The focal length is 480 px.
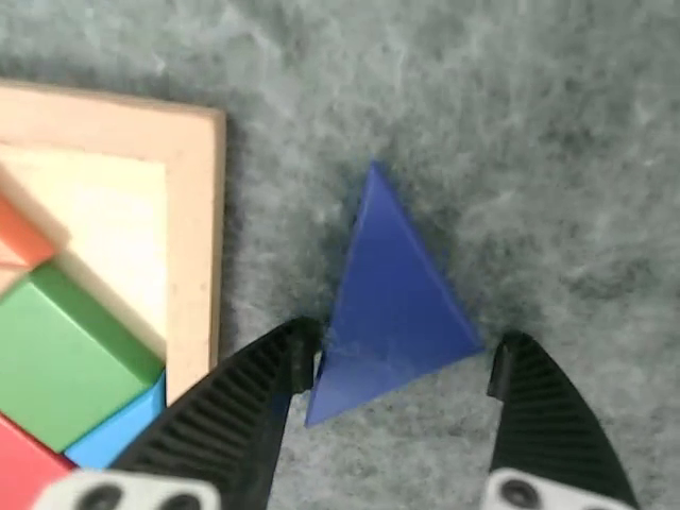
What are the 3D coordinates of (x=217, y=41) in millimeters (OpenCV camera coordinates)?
(-24, -42, 97)

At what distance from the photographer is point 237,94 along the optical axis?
10.1 cm

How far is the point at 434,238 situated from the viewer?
0.372 feet

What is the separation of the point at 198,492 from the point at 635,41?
0.373 feet

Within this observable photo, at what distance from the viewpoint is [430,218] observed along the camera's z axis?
0.112 m

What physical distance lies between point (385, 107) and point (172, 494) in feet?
0.264

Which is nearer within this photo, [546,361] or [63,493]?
[63,493]

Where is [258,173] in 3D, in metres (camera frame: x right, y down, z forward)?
(-0.017, -0.017, 0.109)

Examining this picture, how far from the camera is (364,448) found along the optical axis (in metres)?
0.139

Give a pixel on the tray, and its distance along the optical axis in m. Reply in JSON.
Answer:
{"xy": [197, 213], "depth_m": 0.101}

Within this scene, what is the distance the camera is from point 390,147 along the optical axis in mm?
105

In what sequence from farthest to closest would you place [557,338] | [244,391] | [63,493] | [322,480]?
[322,480] → [557,338] → [244,391] → [63,493]

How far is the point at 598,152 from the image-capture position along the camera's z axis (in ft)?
0.344

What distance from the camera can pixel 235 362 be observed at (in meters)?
0.104

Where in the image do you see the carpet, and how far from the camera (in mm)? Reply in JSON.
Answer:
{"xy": [553, 128], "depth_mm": 103}

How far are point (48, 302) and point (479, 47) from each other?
4.24 inches

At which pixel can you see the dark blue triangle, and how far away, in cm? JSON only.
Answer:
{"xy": [388, 299], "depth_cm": 11.1}

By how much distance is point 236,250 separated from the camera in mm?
116

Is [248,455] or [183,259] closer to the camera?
[248,455]
